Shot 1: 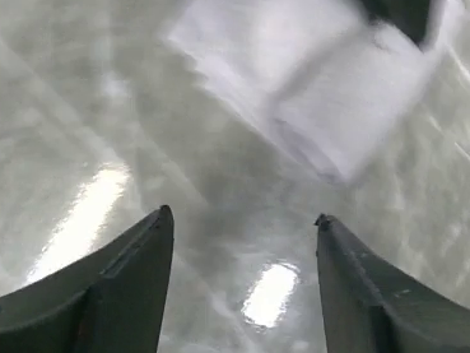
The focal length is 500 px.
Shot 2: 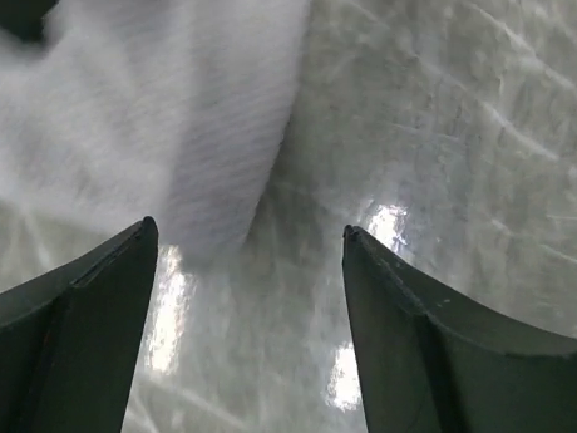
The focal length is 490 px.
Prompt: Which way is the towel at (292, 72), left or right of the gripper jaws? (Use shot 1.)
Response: right

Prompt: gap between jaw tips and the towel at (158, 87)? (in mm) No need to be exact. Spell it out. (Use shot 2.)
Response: eighty-eight millimetres

